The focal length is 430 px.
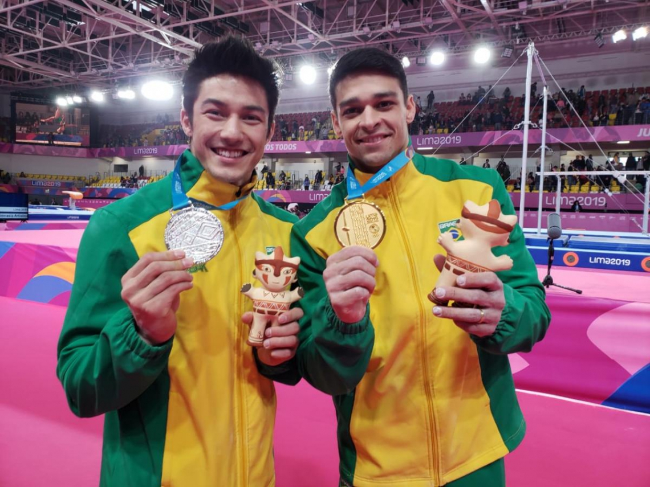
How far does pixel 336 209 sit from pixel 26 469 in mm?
1978

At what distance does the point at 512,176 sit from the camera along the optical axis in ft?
53.0

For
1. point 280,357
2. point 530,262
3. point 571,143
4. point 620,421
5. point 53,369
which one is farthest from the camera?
point 571,143

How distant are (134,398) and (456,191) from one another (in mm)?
1011

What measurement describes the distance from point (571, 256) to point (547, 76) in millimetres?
13194

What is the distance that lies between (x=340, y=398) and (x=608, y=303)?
7.41 ft

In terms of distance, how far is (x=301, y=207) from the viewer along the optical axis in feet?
58.6

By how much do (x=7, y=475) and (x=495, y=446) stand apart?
2.14m

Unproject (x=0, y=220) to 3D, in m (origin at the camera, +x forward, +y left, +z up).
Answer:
(7.70, 5.80, 0.41)

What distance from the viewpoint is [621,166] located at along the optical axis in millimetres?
13320

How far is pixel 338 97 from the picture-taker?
4.28 ft

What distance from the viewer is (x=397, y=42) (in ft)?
52.6

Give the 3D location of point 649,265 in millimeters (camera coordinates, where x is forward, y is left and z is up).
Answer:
(4961, -3738, -256)

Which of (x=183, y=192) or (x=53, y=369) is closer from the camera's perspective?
(x=183, y=192)

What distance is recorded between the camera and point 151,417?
1037mm

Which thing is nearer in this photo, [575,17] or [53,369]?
[53,369]

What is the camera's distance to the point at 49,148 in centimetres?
2323

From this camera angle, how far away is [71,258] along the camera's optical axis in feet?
13.6

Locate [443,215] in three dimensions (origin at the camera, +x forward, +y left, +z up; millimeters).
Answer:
(1223, -338, 79)

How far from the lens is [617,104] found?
46.0ft

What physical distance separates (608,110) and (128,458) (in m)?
17.2

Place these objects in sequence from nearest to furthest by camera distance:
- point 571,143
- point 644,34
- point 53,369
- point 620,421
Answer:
point 620,421
point 53,369
point 644,34
point 571,143

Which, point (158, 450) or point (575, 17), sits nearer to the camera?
point (158, 450)
